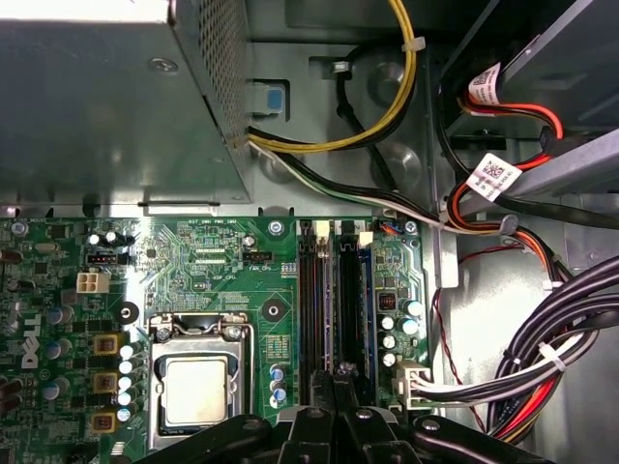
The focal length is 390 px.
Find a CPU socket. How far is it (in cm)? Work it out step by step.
Pixel: (200, 384)
Edges: (149, 382), (253, 382)
Apparent size = 253 − 149 = 104 px
Physical size ≈ 5.1 cm
Distance from the camera = focal length × physical size ÷ apparent size = 390 × 5.1 ÷ 104 = 19.1 cm
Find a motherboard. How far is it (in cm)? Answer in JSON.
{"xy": [151, 329], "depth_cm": 19.1}
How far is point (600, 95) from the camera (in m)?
0.173
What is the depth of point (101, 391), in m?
0.183
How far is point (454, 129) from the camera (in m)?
0.213
